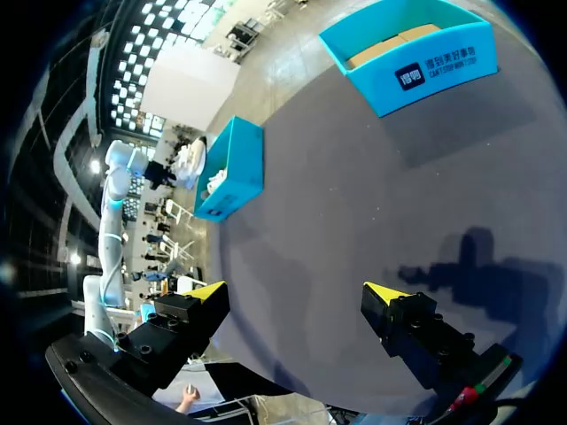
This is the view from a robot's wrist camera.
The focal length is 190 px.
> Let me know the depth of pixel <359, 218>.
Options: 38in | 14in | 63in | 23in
14in
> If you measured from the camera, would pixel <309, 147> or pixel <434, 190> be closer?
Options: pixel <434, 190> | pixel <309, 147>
pixel <434, 190>
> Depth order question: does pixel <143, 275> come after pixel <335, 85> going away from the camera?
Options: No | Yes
Yes
